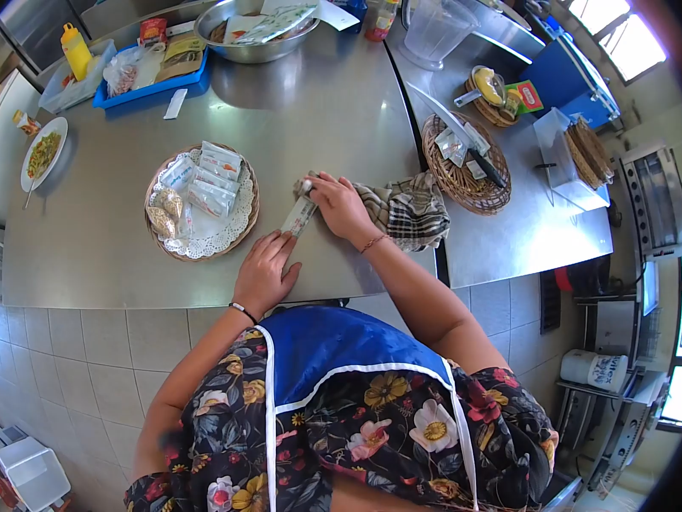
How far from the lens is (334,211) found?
41.2 cm

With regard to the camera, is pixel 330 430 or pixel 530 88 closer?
pixel 330 430

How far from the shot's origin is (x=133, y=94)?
1.286ft

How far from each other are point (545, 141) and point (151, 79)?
1214 mm

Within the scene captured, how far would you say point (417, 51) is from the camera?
55.7 centimetres

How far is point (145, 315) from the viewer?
1114 mm

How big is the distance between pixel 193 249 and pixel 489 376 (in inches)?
17.97

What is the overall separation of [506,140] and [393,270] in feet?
2.47

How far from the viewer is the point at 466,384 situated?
20.3cm

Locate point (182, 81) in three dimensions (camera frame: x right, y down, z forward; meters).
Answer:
(-0.344, -0.402, 0.417)

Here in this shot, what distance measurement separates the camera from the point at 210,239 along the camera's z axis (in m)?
0.40

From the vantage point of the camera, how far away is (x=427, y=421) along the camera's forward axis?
173 mm

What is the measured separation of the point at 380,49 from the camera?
591 mm

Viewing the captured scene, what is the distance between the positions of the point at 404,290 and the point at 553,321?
7.561ft

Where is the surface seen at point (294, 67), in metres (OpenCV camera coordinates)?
(-0.110, -0.509, 0.568)

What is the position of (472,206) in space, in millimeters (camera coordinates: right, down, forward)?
(274, -103, 494)

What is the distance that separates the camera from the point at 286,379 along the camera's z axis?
0.746 ft

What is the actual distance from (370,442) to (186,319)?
1293mm

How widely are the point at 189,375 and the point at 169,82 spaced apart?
60.8cm
